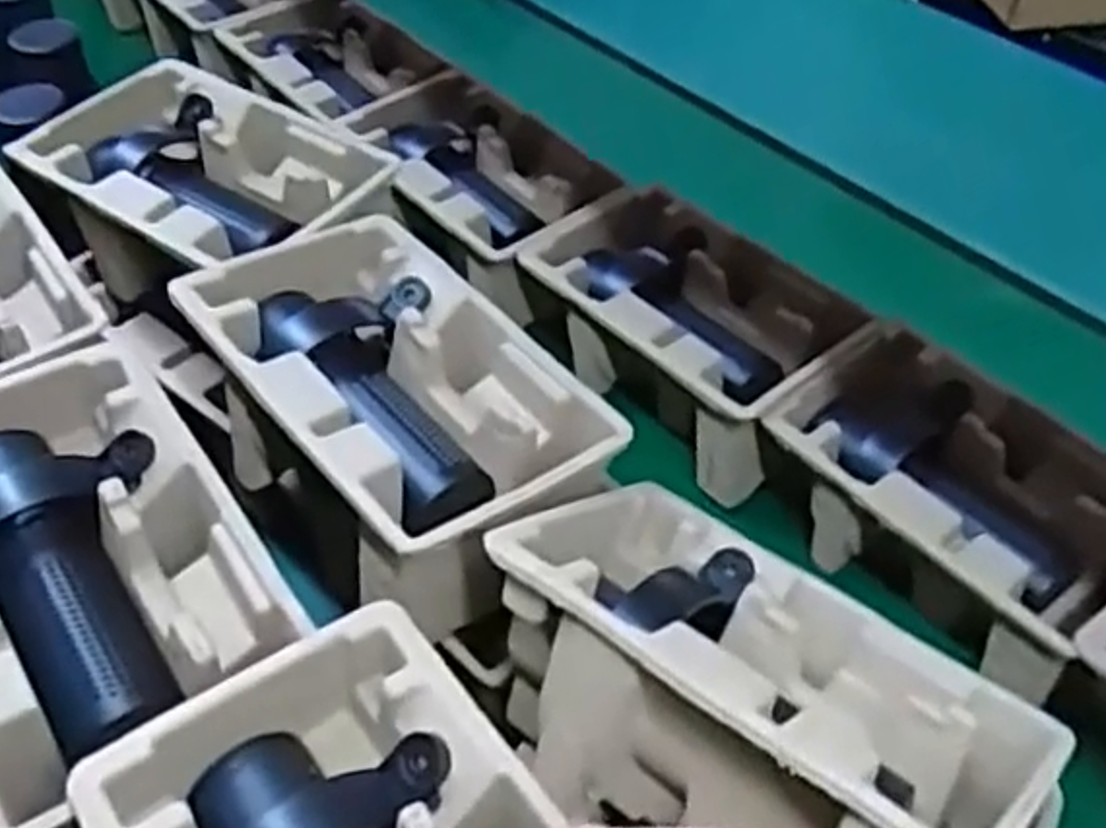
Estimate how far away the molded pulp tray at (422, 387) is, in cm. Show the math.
Endpoints: (169, 285), (630, 437)
True span ≈ 25.6 cm
Apparent span = √((630 - 169)² + (437 - 285)²) = 485 px
Focal length ≈ 1160 px
Distance = focal length · true span / apparent span = 1160 · 25.6 / 485 = 61.2 cm
